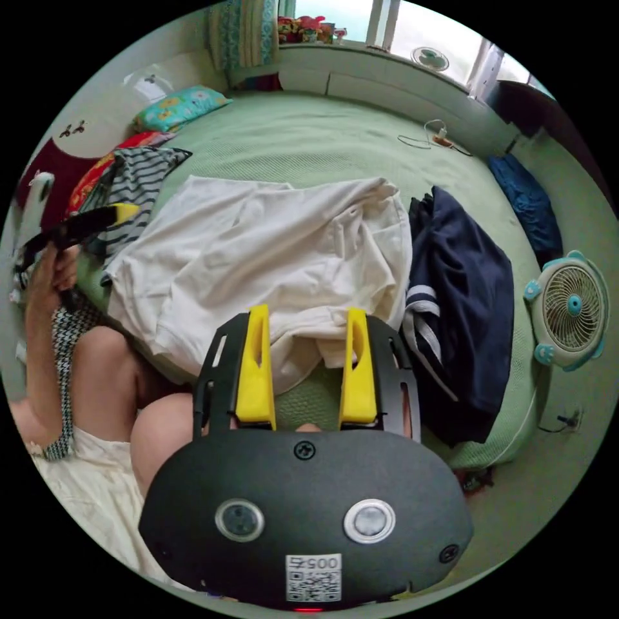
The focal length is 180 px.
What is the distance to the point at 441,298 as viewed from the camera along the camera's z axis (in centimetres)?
19.2

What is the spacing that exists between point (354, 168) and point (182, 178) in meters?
0.506

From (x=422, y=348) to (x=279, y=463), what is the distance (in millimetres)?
208

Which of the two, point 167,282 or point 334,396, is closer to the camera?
point 334,396

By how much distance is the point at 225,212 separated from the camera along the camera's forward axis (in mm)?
334

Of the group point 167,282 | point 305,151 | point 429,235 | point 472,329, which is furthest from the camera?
point 305,151

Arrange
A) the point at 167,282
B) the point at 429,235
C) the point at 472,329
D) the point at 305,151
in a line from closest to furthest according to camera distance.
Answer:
1. the point at 472,329
2. the point at 429,235
3. the point at 167,282
4. the point at 305,151

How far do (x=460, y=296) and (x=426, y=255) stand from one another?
0.248 feet

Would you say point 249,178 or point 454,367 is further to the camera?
point 249,178

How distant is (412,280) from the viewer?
0.689ft

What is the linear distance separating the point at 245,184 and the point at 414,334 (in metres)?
0.474

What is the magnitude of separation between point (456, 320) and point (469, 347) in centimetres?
3.8

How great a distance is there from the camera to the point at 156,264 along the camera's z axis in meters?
0.297

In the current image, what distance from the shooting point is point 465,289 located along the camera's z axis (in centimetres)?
19.2

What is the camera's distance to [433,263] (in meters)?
0.204

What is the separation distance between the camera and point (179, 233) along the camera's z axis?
319mm

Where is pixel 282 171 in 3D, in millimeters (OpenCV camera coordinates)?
(-74, -355, 368)

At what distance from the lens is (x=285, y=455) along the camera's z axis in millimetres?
44

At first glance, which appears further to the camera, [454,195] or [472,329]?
[454,195]

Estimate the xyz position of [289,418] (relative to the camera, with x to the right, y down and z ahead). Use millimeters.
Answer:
(-31, 147, 228)

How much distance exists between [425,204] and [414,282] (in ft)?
0.675

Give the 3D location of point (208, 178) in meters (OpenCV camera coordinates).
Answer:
(-0.283, -0.371, 0.365)

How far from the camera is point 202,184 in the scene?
0.359 m
